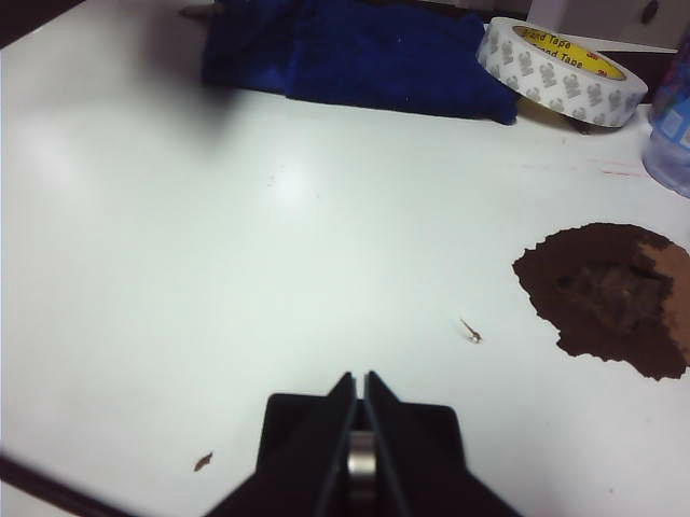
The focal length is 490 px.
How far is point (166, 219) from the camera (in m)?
0.209
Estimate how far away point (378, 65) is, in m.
0.324
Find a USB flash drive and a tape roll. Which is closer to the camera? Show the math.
USB flash drive: pixel (361, 465), depth ≈ 7.2 cm
Tape roll: pixel (561, 70), depth ≈ 29.9 cm
Depths: 7.2 < 29.9
Closer to the camera: USB flash drive
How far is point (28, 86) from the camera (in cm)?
28.1
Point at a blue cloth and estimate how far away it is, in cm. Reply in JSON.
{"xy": [367, 54], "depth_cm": 33.5}
